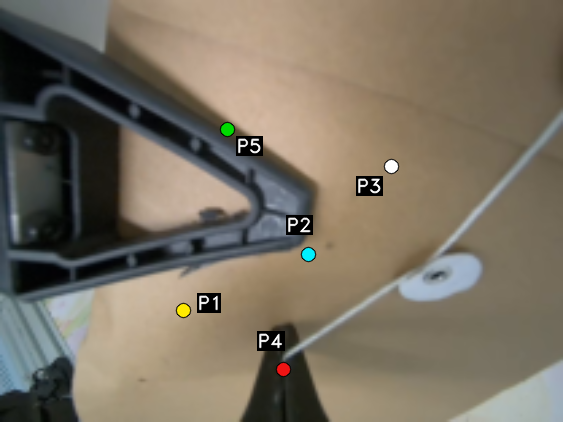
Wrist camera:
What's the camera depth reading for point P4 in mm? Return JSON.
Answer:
{"value_mm": 73}
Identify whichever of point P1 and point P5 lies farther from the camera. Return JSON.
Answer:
{"value": "point P1"}
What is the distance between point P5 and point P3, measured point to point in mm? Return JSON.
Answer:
{"value_mm": 45}
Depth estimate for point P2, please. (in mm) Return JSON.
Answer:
{"value_mm": 78}
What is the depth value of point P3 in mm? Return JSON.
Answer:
{"value_mm": 65}
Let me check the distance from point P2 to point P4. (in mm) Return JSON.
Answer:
{"value_mm": 33}
